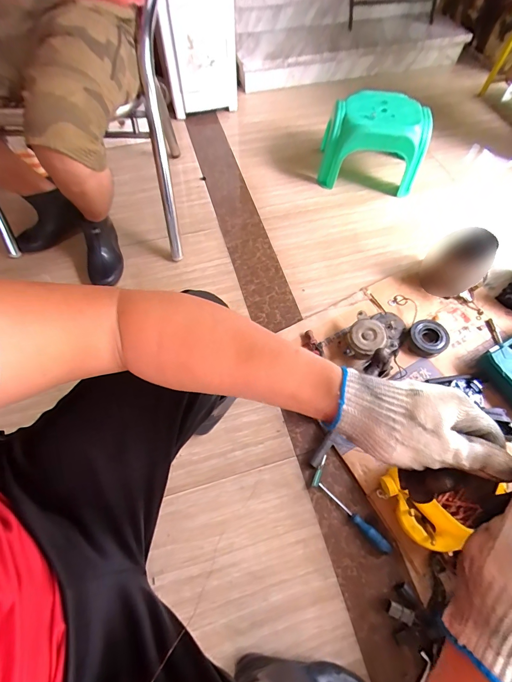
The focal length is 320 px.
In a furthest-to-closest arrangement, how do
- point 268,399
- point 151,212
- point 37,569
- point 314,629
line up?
point 151,212 → point 314,629 → point 37,569 → point 268,399

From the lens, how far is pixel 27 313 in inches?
8.99

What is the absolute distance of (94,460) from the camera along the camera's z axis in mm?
375

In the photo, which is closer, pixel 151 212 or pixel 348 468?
pixel 348 468

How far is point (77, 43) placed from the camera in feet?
1.719

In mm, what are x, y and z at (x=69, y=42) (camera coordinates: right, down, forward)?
(-314, -504, 539)

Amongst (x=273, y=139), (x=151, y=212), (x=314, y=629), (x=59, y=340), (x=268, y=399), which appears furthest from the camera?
(x=273, y=139)

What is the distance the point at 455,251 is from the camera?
3.058 ft

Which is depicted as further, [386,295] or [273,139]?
[273,139]

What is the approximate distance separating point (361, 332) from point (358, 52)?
1873 millimetres

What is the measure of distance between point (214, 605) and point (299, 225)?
3.684ft

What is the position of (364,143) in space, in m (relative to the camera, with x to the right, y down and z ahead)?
(0.384, -0.703, 1.138)

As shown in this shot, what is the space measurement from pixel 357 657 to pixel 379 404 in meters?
0.687

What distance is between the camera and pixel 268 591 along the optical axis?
26.10 inches

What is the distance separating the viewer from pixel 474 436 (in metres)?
0.241

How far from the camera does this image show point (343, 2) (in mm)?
1907

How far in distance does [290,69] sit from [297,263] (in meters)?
1.455

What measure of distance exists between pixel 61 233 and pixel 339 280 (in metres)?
0.885

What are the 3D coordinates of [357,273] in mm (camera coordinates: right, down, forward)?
(340, -226, 1068)

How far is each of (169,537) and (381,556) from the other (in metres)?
0.462

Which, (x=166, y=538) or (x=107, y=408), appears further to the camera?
(x=166, y=538)

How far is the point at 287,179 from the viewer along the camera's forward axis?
1.333 meters

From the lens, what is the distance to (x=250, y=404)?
843 millimetres
